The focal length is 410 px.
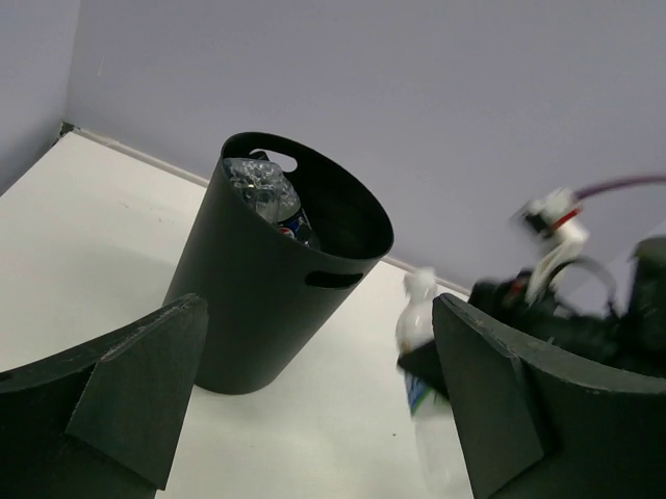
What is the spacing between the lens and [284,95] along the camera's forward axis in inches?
27.23

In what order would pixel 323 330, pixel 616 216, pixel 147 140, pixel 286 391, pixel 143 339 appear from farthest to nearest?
1. pixel 616 216
2. pixel 147 140
3. pixel 323 330
4. pixel 286 391
5. pixel 143 339

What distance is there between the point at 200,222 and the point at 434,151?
529 millimetres

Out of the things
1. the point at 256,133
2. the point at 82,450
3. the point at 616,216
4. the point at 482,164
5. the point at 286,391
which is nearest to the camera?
the point at 82,450

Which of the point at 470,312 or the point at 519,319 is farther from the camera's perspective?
the point at 519,319

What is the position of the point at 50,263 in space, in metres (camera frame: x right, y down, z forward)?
(-0.339, 0.010, 0.478)

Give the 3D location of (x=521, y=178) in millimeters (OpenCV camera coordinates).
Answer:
(379, -157, 826)

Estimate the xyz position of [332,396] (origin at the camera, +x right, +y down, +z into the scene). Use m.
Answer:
(-0.005, 0.195, 0.559)

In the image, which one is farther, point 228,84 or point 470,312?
point 228,84

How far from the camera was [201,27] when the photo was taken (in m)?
0.619

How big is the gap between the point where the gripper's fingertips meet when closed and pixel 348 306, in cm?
57.5

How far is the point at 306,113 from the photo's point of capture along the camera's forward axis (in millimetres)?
714

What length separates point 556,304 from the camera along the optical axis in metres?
0.303

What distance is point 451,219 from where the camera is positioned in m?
0.880

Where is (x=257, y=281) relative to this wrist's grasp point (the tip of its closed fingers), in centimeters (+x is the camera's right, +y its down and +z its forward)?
(-6.3, 0.7, 20.9)

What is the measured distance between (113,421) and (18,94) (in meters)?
0.610

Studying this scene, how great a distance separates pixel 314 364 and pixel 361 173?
39.0cm

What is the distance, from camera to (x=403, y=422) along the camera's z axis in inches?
23.24

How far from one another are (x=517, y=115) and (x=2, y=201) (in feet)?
2.657

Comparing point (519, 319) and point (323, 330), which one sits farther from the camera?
point (323, 330)

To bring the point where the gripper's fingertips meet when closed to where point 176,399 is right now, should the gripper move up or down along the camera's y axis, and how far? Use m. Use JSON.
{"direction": "down", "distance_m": 0.027}

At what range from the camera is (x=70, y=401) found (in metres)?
0.074

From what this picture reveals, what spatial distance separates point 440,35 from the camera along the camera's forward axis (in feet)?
2.129

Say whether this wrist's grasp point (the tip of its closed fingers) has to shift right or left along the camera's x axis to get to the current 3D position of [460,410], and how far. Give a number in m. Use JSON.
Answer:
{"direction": "right", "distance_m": 0.043}

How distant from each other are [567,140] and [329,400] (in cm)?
66.1

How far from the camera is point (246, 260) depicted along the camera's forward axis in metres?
0.351

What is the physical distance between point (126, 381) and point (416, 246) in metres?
0.862
